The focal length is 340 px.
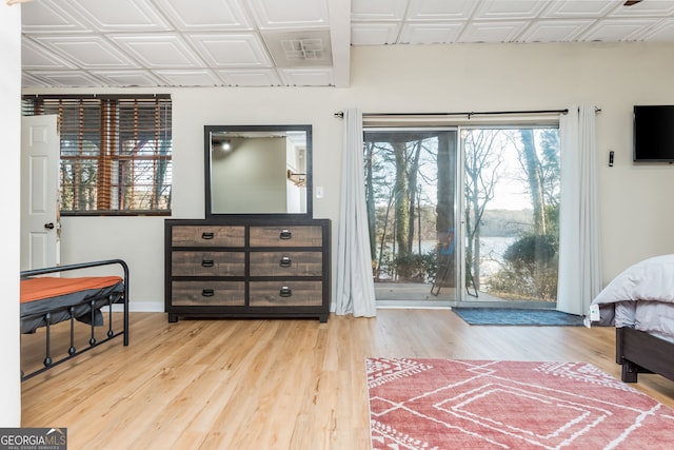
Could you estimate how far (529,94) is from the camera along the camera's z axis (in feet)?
11.7

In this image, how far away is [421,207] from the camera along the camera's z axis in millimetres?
3850

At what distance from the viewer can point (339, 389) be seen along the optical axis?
1.88 meters

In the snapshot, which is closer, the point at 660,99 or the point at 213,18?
the point at 213,18

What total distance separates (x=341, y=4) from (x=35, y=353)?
326 centimetres

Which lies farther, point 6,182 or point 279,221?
point 279,221

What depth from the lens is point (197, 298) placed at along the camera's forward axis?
3.24 metres

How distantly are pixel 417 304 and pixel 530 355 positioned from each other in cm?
147

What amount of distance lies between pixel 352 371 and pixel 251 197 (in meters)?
2.14

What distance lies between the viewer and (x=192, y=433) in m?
1.49

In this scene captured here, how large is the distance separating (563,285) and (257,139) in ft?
11.5

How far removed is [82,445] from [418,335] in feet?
7.38

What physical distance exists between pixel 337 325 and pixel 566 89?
3359 millimetres

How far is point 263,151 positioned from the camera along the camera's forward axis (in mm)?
3592

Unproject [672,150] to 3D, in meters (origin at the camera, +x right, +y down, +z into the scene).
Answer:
(3.31, -0.74, 3.38)

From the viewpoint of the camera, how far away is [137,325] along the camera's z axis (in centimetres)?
318

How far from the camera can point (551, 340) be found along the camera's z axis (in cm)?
273

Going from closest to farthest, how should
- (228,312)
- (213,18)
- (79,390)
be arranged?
1. (79,390)
2. (213,18)
3. (228,312)

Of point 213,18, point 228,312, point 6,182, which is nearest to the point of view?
point 6,182

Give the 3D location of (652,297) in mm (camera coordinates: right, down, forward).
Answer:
(1638, 377, 1779)

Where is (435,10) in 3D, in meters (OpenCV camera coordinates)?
(0.81, -1.77, 2.82)

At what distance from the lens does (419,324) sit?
3.19 m
